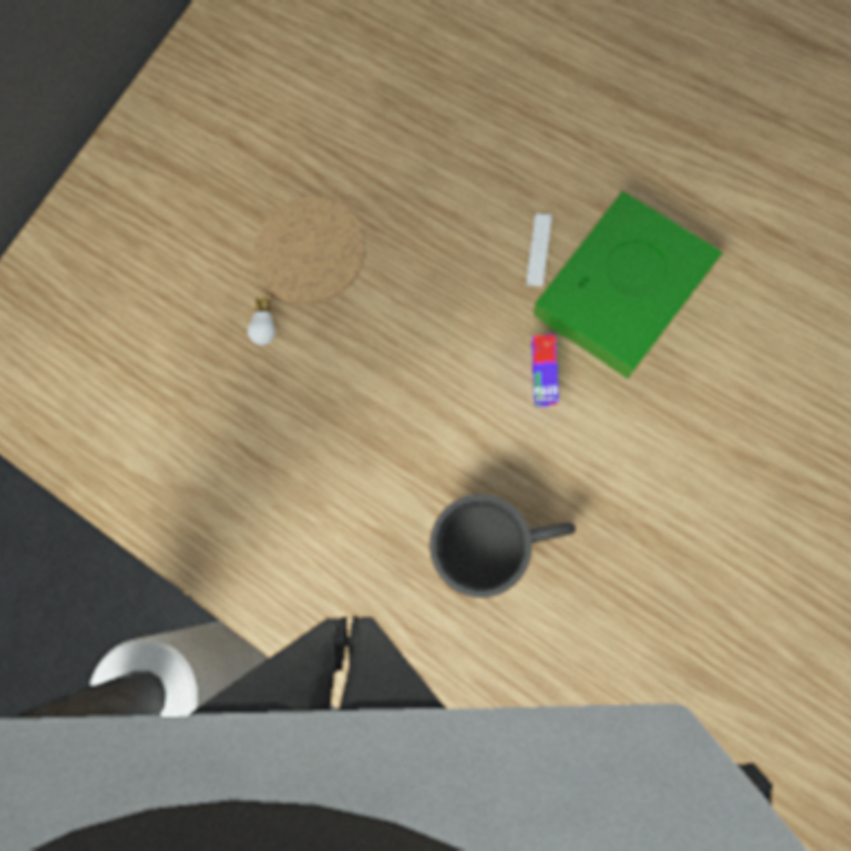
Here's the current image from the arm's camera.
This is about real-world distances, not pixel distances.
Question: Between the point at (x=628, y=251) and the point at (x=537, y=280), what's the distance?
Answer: 8 cm

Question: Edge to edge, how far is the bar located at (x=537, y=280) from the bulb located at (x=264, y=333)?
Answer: 22 cm

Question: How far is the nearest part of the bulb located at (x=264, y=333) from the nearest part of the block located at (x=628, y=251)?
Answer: 22 cm

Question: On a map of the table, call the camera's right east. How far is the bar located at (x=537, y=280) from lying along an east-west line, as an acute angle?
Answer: 81°

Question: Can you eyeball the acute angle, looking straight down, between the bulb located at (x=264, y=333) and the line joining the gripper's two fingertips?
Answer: 89°

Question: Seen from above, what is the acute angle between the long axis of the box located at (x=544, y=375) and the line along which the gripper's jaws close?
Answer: 89°

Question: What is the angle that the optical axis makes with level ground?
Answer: 78°

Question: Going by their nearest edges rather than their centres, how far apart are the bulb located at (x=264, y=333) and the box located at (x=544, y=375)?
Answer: 22 cm

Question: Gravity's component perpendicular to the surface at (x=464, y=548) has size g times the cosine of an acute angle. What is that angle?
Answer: 0°

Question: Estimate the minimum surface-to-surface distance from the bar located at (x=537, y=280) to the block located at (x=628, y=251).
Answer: 1 cm

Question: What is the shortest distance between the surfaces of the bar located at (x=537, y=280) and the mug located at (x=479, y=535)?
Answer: 19 cm

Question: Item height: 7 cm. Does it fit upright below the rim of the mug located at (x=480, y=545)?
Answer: no

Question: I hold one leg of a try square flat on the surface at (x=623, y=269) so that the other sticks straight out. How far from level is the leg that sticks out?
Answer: 90°

